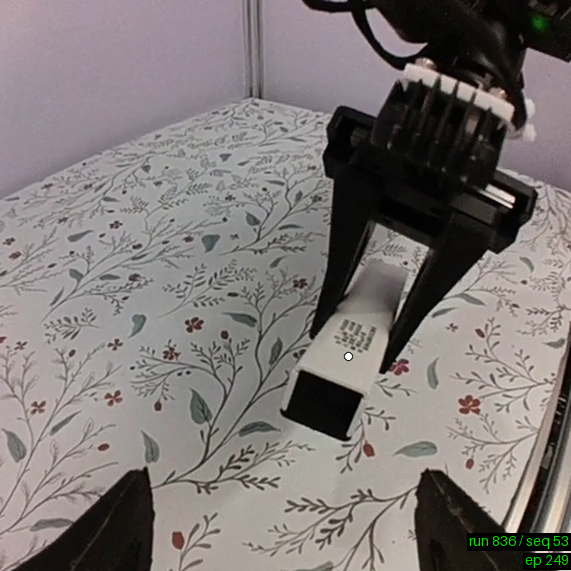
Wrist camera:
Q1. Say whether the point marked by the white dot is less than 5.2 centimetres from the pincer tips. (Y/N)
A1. N

